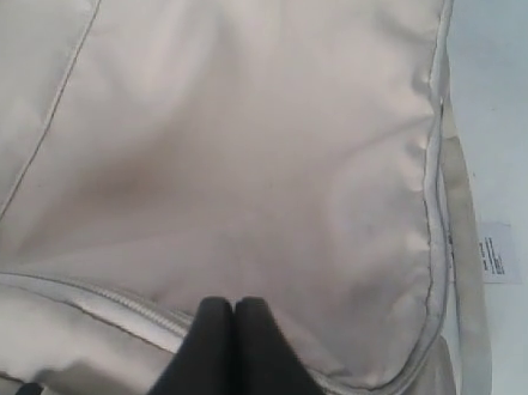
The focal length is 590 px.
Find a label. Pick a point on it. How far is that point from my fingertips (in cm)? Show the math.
Where the fingertips would meet: at (232, 341), depth: about 12.0 cm
Label: at (496, 239), depth: about 47.2 cm
Forward = object depth - fingertip depth = 47.2 - 12.0 = 35.2 cm
Right of the fingertips: about 21.4 cm
Down from the fingertips: about 1.2 cm
Straight-line distance = sqrt(forward^2 + right^2 + down^2) = sqrt(35.2^2 + 21.4^2 + 1.2^2) = 41.2 cm
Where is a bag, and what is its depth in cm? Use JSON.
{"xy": [102, 115], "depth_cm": 32.2}
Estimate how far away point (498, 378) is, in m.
0.410
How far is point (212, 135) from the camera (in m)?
0.342
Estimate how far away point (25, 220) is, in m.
0.288
